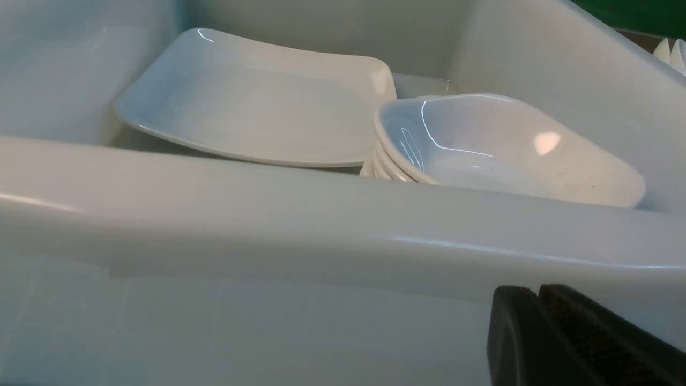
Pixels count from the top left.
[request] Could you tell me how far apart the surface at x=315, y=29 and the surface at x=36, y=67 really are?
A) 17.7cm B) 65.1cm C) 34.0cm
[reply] C) 34.0cm
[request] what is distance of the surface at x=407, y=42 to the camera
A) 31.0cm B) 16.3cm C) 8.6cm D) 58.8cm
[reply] D) 58.8cm
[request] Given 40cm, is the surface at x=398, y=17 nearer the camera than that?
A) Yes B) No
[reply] B) No
